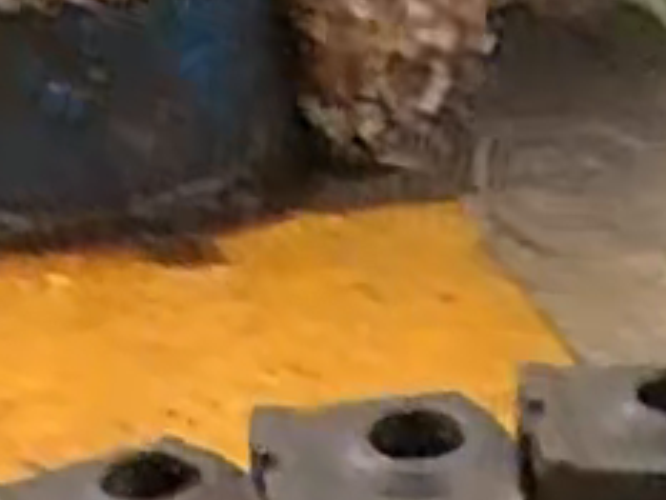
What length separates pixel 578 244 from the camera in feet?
7.943

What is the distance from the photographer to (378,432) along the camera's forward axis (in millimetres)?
1354

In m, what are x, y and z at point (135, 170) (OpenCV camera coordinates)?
(-0.305, -0.124, 2.784)

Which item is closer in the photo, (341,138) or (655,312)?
(655,312)

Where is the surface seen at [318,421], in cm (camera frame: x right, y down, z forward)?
(-1.1, 13.1, 134.6)

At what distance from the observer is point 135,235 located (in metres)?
2.666

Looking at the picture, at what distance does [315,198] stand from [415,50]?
287mm

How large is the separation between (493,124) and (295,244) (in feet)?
1.178

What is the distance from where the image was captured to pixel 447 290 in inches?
87.26

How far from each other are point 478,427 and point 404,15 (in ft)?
4.277

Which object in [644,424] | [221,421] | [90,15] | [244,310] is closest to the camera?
[644,424]

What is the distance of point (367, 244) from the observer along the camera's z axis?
236.8 cm

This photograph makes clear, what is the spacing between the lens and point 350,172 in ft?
8.947

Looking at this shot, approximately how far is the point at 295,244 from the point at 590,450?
1.120m

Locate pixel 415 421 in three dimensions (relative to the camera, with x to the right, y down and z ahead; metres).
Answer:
(0.064, 0.132, 1.351)

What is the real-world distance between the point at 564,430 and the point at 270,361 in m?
0.908

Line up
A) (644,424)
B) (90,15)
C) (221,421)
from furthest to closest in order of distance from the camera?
(90,15)
(221,421)
(644,424)

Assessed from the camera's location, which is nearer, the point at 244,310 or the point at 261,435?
the point at 261,435

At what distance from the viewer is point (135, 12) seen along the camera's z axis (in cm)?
261.1

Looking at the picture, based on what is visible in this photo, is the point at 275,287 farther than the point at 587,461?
Yes

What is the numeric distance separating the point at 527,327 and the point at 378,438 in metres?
0.755

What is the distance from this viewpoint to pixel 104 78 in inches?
106.65

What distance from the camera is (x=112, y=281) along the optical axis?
2360mm
